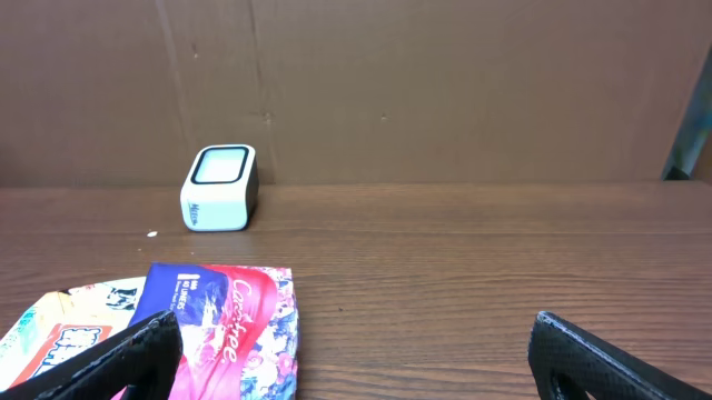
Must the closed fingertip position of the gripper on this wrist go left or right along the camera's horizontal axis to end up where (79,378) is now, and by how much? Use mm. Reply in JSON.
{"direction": "left", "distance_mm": 47}

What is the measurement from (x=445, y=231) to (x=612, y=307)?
200mm

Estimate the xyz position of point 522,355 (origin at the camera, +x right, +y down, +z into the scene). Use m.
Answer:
(0.144, 0.133, 0.305)

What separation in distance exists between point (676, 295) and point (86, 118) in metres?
0.873

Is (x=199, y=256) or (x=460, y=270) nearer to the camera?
(x=460, y=270)

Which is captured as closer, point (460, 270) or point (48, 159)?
point (460, 270)

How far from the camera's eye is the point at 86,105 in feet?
2.014

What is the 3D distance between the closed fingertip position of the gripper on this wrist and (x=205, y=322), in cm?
19.8

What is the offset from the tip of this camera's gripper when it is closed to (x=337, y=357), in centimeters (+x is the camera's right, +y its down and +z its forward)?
(-1.3, 10.2, 21.4)

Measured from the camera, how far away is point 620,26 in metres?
0.520

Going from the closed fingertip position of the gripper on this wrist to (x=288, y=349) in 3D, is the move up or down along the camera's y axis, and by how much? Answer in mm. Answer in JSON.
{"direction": "down", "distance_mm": 70}

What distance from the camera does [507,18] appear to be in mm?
524

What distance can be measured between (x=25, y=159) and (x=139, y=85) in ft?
0.958

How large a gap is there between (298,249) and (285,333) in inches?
8.04

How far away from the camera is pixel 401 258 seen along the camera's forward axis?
0.437 meters

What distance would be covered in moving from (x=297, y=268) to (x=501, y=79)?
0.424 meters

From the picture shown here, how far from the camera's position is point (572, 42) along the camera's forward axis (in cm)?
53.3

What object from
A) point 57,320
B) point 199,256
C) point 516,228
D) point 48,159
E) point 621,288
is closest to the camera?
point 57,320

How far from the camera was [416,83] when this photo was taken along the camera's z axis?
0.571m

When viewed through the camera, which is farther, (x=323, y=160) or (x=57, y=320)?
(x=323, y=160)

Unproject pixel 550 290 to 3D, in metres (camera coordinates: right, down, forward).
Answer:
(0.208, 0.097, 0.378)

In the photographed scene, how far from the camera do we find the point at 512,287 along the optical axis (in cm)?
38.3

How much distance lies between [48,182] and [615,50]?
39.67 inches

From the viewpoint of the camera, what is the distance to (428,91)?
576mm

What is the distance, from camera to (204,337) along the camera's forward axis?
0.244 m

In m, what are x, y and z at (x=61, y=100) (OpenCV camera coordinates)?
(-0.500, -0.168, 0.613)

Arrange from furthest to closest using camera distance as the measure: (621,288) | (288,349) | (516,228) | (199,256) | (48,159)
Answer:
(48,159), (516,228), (199,256), (621,288), (288,349)
